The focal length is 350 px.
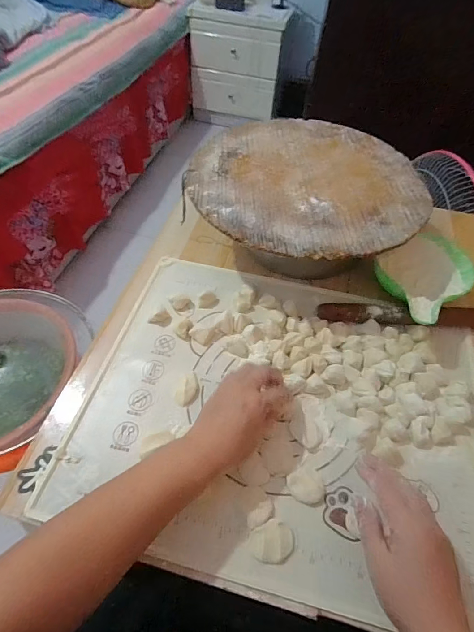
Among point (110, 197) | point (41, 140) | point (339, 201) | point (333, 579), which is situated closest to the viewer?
point (333, 579)

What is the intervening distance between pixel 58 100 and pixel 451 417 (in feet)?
4.209

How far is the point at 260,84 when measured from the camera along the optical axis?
174.6cm

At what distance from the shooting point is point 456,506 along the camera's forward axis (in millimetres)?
389

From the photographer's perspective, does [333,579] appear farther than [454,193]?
No

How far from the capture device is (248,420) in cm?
35.7

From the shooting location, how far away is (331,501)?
15.20 inches

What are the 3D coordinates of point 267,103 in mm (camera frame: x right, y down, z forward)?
(157, -1100, 1805)

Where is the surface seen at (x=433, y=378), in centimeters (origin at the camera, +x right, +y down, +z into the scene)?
(26.2, 8.3, 46.4)

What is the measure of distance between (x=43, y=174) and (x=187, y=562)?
109.5cm

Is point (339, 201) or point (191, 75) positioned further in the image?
point (191, 75)

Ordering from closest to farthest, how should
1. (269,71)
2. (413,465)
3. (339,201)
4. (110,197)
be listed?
(413,465), (339,201), (110,197), (269,71)

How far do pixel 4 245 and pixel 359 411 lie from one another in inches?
38.35

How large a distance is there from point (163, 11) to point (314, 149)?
59.27 inches

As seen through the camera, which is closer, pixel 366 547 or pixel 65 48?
pixel 366 547

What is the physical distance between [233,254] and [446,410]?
0.395 m

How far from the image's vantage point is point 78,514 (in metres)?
0.286

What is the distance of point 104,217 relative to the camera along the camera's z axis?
53.83 inches

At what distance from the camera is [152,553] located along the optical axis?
0.345 m

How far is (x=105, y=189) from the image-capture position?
1331 millimetres

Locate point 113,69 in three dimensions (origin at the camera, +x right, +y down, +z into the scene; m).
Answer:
(-0.433, -0.861, 1.219)

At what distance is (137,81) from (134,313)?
1372 mm

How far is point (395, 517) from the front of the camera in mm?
299
